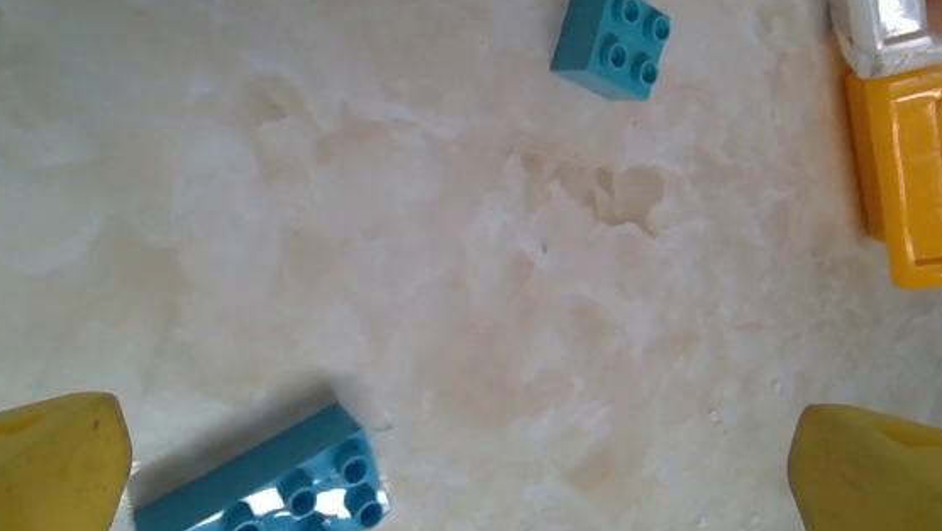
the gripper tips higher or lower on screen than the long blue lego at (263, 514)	Higher.
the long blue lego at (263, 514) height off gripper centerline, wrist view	8.5 cm down.
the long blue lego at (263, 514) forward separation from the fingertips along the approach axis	5.2 cm.
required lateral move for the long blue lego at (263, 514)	Left.
